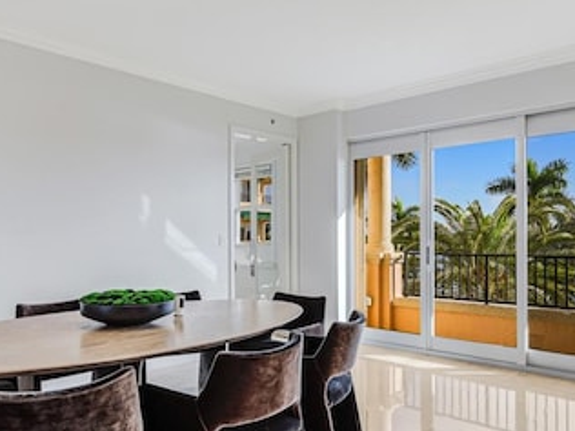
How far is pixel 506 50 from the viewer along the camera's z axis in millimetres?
3926

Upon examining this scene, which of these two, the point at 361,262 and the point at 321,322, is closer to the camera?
the point at 321,322

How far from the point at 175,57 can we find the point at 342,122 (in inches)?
83.7

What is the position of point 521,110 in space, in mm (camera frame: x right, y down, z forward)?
(2055, -914, 4206)

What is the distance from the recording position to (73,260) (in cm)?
381

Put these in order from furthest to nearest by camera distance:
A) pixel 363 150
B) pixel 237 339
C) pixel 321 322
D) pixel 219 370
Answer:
1. pixel 363 150
2. pixel 321 322
3. pixel 237 339
4. pixel 219 370

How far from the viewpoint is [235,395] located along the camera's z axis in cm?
171

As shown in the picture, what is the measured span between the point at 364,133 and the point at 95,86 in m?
2.75

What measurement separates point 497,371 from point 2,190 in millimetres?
4252

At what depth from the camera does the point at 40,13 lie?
332cm

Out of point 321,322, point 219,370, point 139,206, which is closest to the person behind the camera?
point 219,370

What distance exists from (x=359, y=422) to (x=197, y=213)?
263 cm

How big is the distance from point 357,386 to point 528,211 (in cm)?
220

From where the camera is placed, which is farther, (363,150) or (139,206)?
(363,150)

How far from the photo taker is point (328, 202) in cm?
544

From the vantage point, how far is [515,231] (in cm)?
432

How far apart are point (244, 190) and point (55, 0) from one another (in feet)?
9.75

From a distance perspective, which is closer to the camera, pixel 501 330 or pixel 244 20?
pixel 244 20

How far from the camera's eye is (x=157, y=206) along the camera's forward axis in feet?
14.5

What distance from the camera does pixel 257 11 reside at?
3.25 m

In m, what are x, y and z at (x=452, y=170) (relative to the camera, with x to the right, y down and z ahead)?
(1.65, -0.44, 4.79)

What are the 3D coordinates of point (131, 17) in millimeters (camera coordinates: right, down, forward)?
(-1053, -1338, 3361)

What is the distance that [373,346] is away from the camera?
519cm
